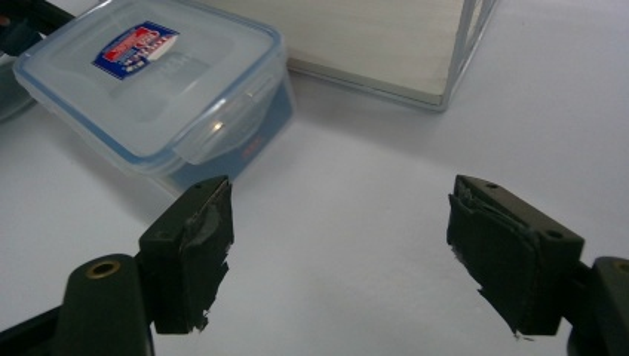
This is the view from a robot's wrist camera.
Prompt: How far is the box located at <156, 82> from me, looking through this camera? Reply in plain English.
Response: From the lens, the box located at <156, 82> is about 199 millimeters away.

Prompt: If I'm looking through this camera, how far away is the point at <407, 322>? Reply in plain English.
Response: The point at <407, 322> sits 168 millimeters from the camera.

Prompt: Camera-to-point at <420, 149> range? Reply in plain English.
Response: The point at <420, 149> has a depth from the camera of 222 millimeters.

